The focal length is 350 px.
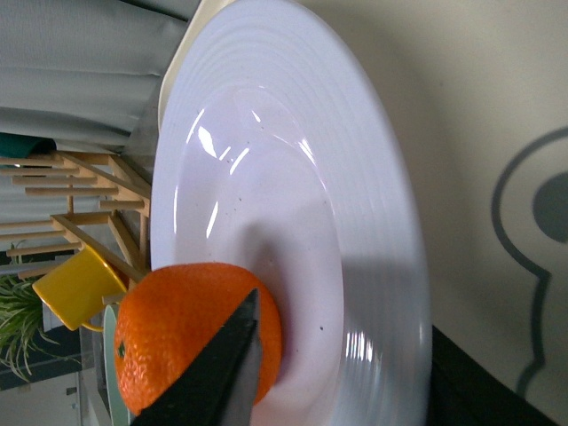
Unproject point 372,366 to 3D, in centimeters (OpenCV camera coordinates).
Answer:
(2.2, 3.8, 8.8)

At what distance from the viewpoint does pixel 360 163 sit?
0.09m

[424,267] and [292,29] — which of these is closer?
[424,267]

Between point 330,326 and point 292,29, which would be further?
point 330,326

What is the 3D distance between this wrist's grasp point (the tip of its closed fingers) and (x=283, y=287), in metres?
0.07

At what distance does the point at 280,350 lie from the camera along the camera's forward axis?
0.17 metres

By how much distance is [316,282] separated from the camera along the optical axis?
5.83 inches

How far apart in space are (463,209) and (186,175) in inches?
6.49

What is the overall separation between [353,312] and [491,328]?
0.112 feet

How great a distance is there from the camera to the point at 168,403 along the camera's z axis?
0.06m

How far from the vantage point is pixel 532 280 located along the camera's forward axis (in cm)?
8.0

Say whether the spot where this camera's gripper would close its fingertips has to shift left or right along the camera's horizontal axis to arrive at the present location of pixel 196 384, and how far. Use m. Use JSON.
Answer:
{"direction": "left", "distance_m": 0.024}

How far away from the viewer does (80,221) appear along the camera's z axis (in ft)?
1.90

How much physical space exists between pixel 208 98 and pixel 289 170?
0.06m

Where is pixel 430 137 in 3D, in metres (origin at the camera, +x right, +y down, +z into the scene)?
(0.042, -0.023, 0.100)

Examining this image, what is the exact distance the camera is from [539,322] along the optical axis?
79 mm

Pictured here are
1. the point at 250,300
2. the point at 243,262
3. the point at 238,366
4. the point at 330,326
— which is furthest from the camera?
the point at 243,262

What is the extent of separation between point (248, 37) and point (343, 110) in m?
0.06

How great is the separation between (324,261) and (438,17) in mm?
91

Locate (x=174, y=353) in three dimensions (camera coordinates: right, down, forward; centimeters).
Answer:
(-4.3, 5.3, 13.6)

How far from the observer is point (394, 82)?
0.11 m

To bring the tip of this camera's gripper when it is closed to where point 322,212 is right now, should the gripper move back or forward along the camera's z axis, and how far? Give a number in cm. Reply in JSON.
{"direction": "forward", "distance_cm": 4.3}

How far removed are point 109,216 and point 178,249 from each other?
41.3 cm

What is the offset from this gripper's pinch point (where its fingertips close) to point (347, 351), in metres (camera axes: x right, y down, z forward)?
(0.009, 0.014, -0.004)

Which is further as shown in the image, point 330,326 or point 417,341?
point 330,326

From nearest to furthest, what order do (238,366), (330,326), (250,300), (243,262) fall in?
1. (238,366)
2. (250,300)
3. (330,326)
4. (243,262)

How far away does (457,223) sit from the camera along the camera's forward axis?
0.10 meters
